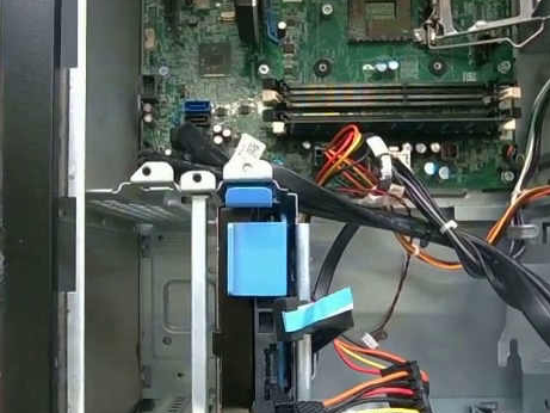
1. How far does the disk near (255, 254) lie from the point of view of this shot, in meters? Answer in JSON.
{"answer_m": 0.167}
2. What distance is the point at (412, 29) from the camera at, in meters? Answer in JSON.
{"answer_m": 0.324}
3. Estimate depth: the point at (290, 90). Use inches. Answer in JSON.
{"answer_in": 12.2}
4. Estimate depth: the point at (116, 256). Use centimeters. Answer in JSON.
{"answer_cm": 26.7}
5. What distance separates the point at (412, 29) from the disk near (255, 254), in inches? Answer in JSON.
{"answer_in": 8.9}
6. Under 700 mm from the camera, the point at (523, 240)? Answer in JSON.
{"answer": true}
